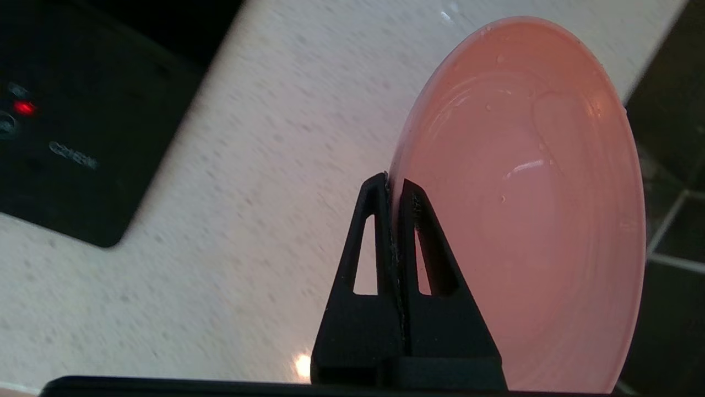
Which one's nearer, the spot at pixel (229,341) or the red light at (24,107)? red light at (24,107)
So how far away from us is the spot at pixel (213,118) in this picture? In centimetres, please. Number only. 21.5
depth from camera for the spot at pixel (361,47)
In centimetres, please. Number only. 23.3
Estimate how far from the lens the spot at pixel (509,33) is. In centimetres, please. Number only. 15.7
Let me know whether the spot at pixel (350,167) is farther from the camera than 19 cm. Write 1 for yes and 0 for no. 1
